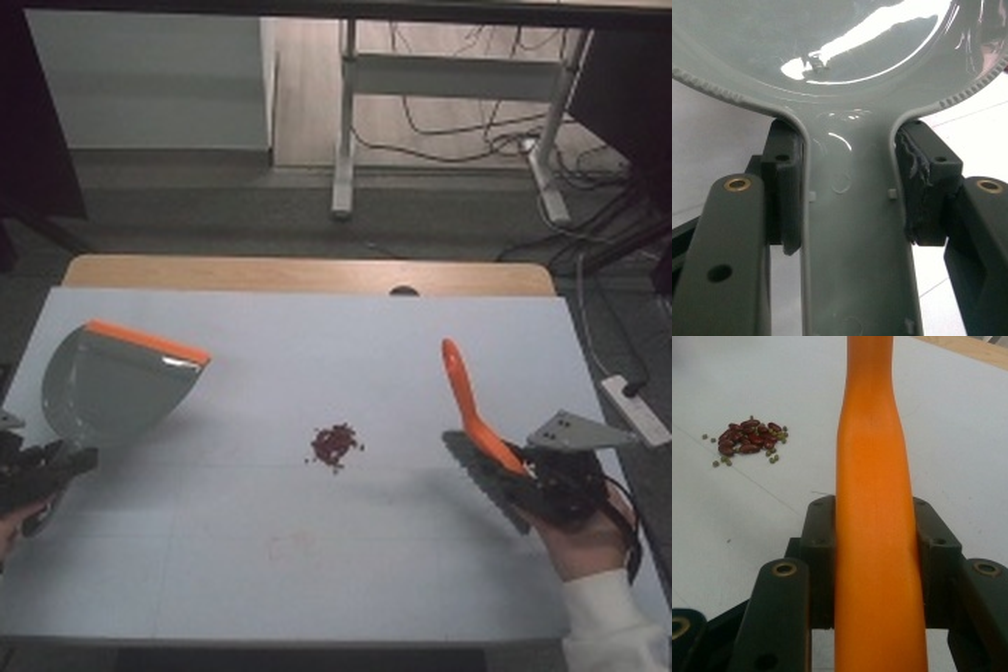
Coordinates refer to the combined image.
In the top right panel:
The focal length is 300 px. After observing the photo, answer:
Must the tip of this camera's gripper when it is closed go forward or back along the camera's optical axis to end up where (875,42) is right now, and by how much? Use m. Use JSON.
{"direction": "forward", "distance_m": 0.030}

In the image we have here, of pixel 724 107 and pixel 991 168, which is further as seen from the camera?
pixel 991 168

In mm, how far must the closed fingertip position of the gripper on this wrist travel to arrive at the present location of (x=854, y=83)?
40

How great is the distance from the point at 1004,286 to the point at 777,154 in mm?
61

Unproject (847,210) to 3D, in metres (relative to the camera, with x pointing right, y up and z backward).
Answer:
(0.002, -0.013, -0.095)

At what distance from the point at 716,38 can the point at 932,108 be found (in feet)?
0.29

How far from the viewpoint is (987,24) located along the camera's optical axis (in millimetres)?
134

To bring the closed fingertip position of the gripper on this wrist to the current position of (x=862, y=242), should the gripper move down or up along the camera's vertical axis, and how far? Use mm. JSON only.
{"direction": "down", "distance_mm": 27}

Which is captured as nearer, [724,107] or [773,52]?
[773,52]

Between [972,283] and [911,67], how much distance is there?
3.81 inches

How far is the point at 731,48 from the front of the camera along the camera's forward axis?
120 millimetres

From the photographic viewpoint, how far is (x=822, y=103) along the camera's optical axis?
0.388 ft

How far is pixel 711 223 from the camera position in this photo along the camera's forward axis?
0.209ft

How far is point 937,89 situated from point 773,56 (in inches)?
2.66

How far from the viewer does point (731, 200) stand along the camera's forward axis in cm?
7.1

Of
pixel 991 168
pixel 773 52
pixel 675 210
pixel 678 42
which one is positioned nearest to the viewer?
pixel 678 42

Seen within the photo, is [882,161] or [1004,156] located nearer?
[882,161]

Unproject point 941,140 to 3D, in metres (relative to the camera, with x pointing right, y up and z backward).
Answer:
(0.031, 0.008, -0.093)

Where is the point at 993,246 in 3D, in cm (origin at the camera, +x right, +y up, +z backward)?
(3.1, -1.6, -6.3)

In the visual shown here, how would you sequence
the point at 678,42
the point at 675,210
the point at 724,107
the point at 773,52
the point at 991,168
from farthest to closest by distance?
the point at 991,168, the point at 724,107, the point at 675,210, the point at 773,52, the point at 678,42

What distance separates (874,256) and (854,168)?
2.8 cm

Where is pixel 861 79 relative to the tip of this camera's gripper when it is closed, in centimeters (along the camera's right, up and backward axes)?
(1.0, 3.4, -2.5)

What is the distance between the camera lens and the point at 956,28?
0.464 feet

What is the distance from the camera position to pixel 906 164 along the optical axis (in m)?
0.10

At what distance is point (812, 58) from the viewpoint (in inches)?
5.13

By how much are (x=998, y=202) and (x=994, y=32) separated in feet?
0.29

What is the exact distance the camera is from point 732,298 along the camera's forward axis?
0.157 feet
